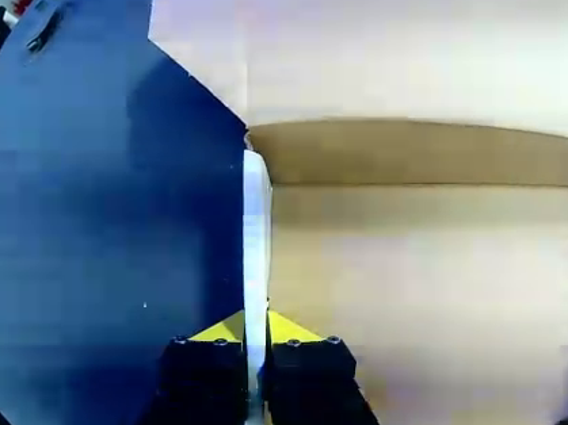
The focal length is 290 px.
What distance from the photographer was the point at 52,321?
0.417ft

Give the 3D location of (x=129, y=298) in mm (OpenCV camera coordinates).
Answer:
(-74, 42, 119)

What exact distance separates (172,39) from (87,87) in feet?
0.436

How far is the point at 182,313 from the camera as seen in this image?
11.3 cm

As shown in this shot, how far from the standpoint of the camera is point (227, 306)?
11.0 centimetres

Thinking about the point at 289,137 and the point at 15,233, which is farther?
the point at 15,233

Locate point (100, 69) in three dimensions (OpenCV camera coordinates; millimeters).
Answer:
(-127, -102, 154)

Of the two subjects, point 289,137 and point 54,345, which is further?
point 54,345

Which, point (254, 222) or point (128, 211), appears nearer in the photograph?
point (254, 222)

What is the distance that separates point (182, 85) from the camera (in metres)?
0.135

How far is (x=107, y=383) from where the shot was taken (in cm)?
11.3

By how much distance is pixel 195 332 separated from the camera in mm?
111

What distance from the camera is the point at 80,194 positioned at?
0.136m

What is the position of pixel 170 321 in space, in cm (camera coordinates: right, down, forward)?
(-5.0, 4.9, 11.4)

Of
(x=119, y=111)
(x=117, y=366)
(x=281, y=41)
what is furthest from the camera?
(x=119, y=111)

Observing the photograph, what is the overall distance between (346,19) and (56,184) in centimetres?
18.7

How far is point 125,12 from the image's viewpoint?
164 millimetres

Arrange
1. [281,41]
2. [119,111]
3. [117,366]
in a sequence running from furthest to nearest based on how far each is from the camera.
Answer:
[119,111] > [117,366] > [281,41]

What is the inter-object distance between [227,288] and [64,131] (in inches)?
6.30

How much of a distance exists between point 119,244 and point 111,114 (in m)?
0.080

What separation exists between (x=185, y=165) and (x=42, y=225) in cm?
11.9

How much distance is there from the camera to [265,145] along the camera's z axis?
90mm

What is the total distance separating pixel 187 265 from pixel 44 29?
1.141 feet
